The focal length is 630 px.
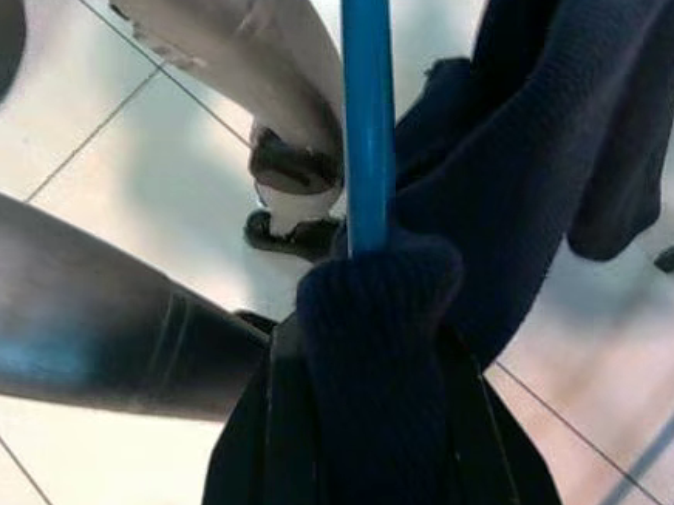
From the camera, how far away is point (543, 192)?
104mm

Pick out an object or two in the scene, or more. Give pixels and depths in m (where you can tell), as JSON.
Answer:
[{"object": "navy knit sweater", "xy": [543, 144], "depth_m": 0.101}, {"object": "hanger rod", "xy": [365, 65]}]

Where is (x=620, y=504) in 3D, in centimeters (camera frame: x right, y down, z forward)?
(30.1, 26.8, 67.7)

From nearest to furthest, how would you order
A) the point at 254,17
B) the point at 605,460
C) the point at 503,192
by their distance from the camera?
1. the point at 503,192
2. the point at 254,17
3. the point at 605,460

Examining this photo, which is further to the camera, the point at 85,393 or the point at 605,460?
the point at 605,460

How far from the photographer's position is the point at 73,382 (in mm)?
298

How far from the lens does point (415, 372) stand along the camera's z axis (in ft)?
0.24

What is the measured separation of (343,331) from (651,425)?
0.73 metres

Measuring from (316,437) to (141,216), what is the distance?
834 millimetres

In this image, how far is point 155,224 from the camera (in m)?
0.85

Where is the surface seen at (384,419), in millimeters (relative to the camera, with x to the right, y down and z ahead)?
(6, 19, 73)

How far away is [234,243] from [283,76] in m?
0.45

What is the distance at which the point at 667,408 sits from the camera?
2.278 feet

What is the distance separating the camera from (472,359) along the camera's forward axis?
0.08 m

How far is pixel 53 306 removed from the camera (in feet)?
0.90

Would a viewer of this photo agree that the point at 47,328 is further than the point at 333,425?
Yes

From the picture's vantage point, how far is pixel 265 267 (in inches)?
32.51

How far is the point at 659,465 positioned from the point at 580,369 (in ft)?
0.41
